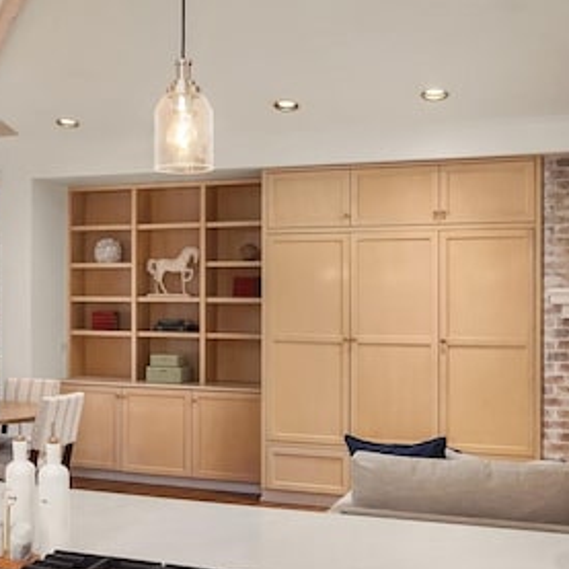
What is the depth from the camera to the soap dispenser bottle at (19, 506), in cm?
209.2
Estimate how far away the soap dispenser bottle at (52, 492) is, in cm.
211.5
